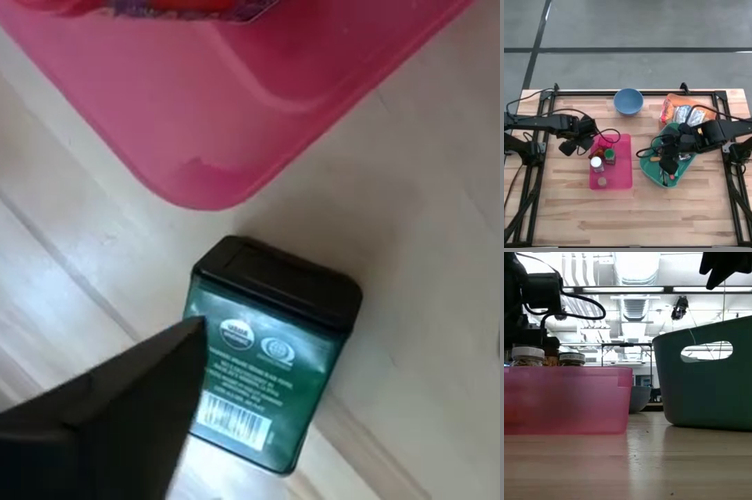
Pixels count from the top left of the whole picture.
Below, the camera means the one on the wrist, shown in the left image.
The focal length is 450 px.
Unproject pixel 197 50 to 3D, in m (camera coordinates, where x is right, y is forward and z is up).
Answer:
(-0.016, 0.143, 0.062)

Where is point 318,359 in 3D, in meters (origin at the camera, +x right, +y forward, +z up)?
(0.023, 0.148, -0.036)

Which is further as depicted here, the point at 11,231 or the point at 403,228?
the point at 11,231

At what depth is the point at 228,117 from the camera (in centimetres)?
14.2

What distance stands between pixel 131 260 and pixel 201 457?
0.120 m

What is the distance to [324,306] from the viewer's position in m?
0.148

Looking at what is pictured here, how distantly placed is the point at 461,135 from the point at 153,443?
0.386 feet

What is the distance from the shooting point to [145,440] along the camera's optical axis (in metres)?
0.079

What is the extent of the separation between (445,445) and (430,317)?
66mm

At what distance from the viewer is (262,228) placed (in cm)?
17.2

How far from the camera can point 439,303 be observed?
0.514ft

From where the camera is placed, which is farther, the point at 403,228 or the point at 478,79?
the point at 403,228

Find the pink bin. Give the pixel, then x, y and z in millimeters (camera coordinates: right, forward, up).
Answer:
(283,84), at (11, 144, 53)

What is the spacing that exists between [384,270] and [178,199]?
9.1 cm

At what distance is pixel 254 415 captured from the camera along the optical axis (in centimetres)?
17.1

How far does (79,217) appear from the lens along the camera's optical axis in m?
0.203

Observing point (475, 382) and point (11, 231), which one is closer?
point (475, 382)

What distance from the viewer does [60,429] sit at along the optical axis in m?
0.061
